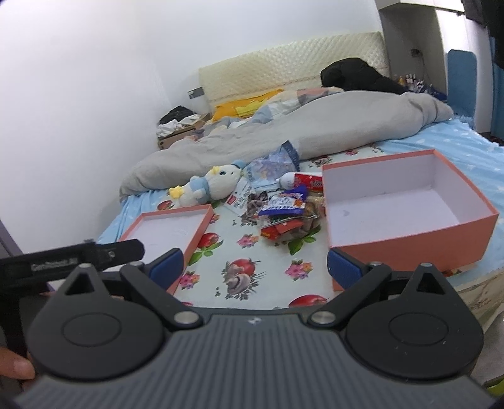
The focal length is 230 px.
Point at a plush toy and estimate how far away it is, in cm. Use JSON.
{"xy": [219, 182], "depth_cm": 75.5}
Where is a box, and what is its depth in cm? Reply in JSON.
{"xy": [403, 210], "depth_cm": 50.8}
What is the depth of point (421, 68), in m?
1.586
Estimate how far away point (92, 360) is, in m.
0.032
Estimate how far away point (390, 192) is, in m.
0.579
